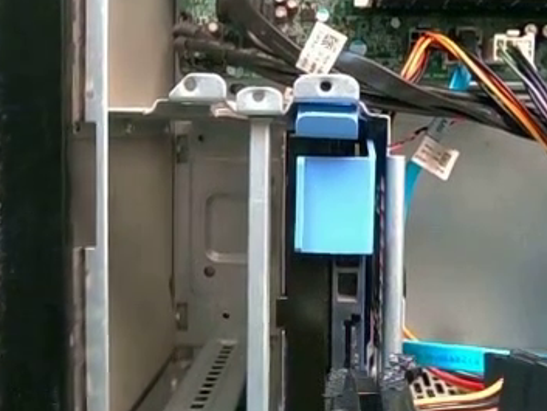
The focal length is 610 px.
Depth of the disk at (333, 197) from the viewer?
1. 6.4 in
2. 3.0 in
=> 1.
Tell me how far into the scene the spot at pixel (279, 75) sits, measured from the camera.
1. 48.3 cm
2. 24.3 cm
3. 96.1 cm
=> 2.
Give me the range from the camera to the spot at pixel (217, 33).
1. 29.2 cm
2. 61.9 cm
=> 1.
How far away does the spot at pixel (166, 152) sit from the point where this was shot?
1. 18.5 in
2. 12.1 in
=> 2.
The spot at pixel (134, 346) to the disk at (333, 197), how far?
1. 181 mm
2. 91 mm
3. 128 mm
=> 3.
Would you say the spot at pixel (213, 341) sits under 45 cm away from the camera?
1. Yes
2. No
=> 1.
